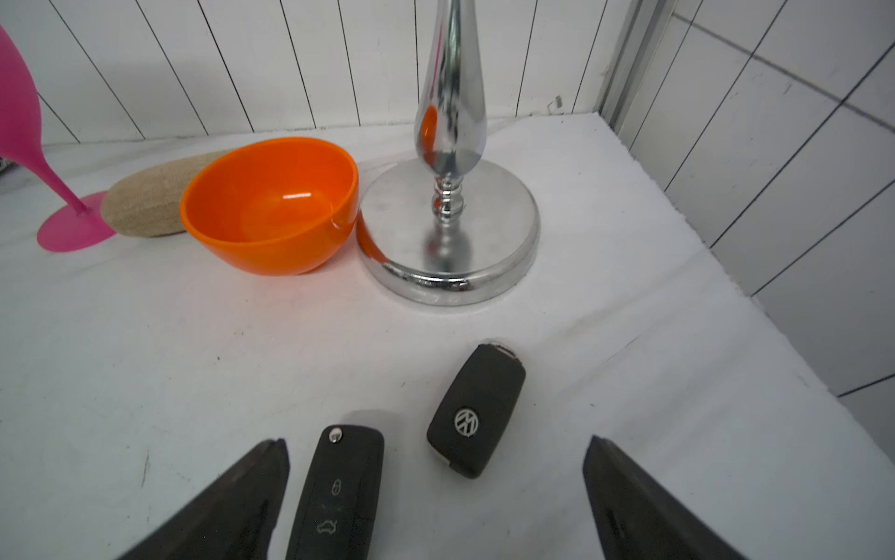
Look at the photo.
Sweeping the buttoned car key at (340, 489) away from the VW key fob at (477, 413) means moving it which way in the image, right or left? Left
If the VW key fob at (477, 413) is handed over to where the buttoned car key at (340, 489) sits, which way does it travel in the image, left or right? Left
